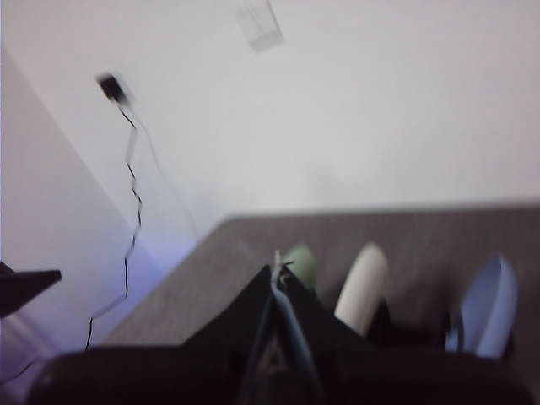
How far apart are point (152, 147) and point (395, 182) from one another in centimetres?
75.3

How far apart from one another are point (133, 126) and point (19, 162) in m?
0.439

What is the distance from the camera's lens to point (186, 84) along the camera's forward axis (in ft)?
3.198

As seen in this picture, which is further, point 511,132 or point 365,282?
point 511,132

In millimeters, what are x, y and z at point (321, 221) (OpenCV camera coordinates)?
(118, 53, 991)

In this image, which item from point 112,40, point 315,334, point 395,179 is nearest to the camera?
point 315,334

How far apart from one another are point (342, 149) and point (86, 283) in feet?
3.664

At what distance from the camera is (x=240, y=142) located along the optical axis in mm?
1013

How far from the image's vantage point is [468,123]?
0.711 meters

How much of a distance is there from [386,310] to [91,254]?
1.204 meters

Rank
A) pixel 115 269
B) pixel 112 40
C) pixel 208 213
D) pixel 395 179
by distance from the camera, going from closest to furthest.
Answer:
1. pixel 395 179
2. pixel 112 40
3. pixel 208 213
4. pixel 115 269

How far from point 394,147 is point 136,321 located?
28.78 inches

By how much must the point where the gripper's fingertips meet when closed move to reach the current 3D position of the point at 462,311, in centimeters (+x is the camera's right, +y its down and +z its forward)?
(26.5, 13.1, 41.0)

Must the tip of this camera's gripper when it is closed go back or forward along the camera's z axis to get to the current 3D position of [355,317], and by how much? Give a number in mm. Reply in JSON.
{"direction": "forward", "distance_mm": 345}

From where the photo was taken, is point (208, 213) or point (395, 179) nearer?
point (395, 179)

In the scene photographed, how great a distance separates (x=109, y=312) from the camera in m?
1.491

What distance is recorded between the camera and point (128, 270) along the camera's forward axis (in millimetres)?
1546

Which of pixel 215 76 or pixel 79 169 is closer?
pixel 215 76

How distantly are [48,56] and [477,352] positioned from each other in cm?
133.8

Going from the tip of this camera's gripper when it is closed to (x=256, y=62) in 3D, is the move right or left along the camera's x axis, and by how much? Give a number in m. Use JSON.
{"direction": "left", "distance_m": 0.045}

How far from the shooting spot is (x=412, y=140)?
30.89 inches

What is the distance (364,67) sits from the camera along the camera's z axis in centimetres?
73.2

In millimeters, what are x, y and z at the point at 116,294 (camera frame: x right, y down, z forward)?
(-638, 369, 1516)

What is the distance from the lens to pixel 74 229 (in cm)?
139.9

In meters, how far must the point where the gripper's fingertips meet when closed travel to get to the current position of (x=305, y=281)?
0.502

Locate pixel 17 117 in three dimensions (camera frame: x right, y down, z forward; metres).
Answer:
(-0.854, -0.276, 1.256)

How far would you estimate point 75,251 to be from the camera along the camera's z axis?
1.405 m
